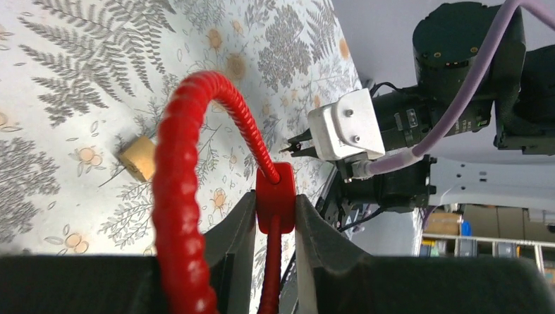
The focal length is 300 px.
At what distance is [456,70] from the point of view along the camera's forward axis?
21.2cm

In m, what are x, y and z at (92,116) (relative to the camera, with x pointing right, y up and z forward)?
(-0.139, 0.031, 0.227)

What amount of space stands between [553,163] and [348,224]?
303 mm

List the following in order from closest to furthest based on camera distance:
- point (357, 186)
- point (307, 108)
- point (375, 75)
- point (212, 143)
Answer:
point (212, 143)
point (307, 108)
point (357, 186)
point (375, 75)

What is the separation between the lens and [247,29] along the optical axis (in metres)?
0.375

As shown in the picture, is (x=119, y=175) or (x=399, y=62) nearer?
(x=119, y=175)

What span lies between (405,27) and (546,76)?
0.443 metres

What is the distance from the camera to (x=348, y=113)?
21.7cm

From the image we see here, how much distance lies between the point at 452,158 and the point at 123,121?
0.794 metres

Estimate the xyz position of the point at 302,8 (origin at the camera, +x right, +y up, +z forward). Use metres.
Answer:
(0.040, 0.239, 0.487)

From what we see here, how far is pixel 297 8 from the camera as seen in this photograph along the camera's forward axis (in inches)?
18.76

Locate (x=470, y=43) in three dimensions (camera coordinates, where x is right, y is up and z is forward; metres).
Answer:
(0.133, 0.078, 0.206)

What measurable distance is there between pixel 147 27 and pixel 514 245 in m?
4.749

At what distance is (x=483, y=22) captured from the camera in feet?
0.680

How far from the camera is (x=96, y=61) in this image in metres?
0.233

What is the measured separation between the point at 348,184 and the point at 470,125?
0.920 ft

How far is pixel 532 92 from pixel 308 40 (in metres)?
0.331

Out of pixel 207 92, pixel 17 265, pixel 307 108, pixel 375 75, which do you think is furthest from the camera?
pixel 375 75

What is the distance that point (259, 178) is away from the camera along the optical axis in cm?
13.9

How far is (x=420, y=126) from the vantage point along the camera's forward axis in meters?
0.277

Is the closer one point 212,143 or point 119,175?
point 119,175

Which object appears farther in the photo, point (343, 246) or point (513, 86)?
point (513, 86)

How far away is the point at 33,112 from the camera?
19.9 centimetres
